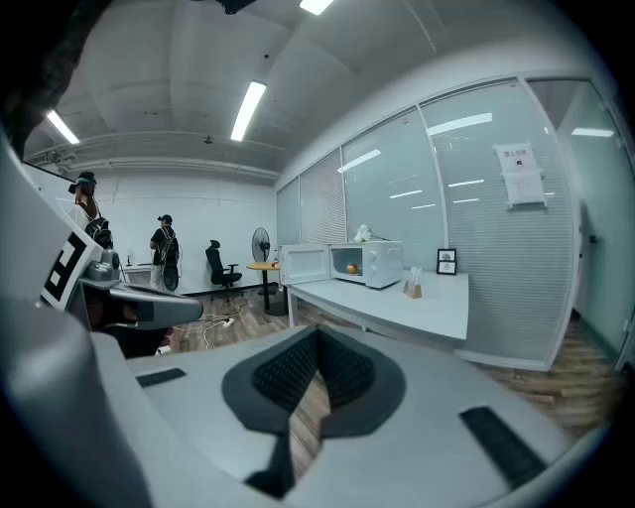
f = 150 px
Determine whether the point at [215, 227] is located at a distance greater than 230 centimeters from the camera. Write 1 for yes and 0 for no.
1

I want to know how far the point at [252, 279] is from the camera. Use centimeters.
331.5 centimeters

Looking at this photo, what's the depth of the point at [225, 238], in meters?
3.017 meters

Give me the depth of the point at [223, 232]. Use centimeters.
299.6 centimeters

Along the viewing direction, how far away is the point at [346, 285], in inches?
35.1 inches

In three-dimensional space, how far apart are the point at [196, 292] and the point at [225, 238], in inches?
52.3 inches

